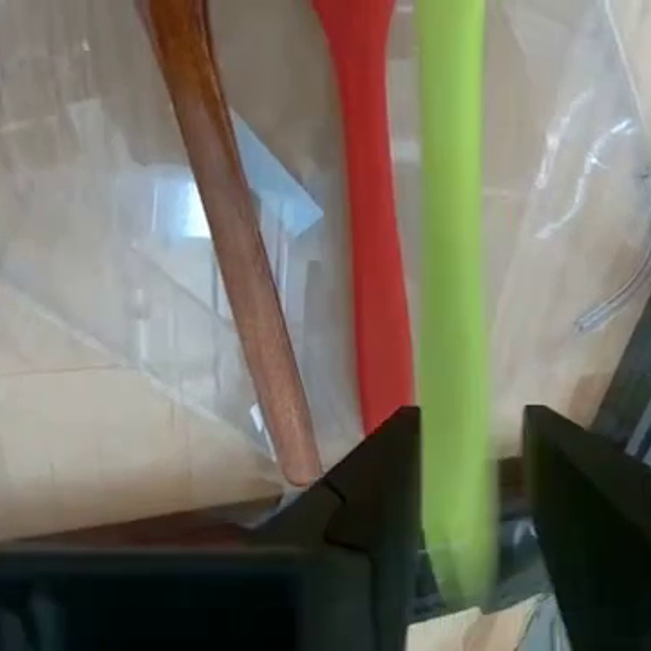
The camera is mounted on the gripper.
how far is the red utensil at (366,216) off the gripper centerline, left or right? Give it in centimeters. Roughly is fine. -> 2 cm left.
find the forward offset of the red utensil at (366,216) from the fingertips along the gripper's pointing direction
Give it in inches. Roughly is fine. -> 2 in.
